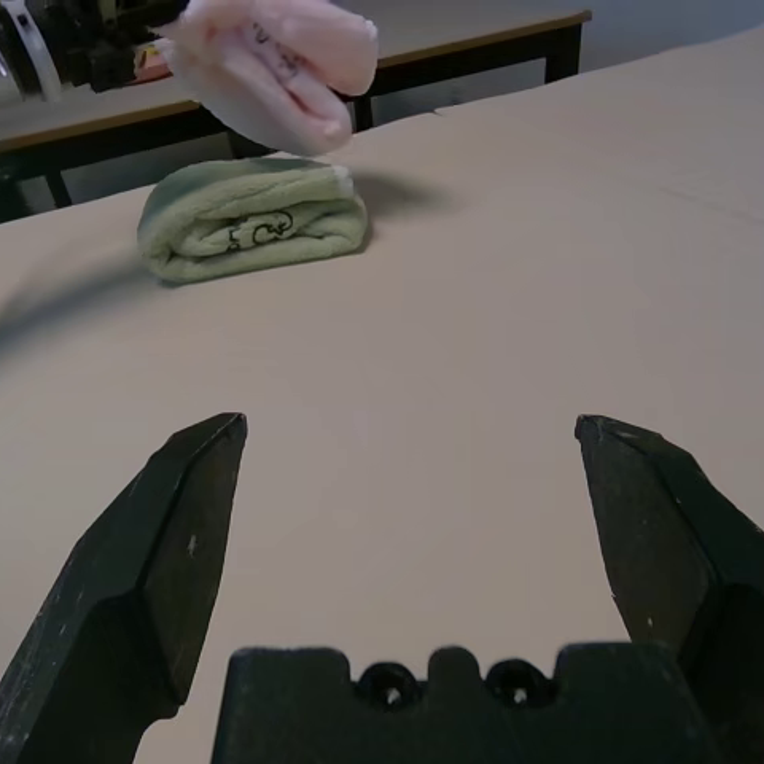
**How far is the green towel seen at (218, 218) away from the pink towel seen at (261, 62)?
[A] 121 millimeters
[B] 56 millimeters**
A

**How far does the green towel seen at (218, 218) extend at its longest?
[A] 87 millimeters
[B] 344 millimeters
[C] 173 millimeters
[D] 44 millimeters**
C

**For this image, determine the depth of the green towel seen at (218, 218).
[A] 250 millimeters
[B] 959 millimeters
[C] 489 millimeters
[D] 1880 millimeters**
C

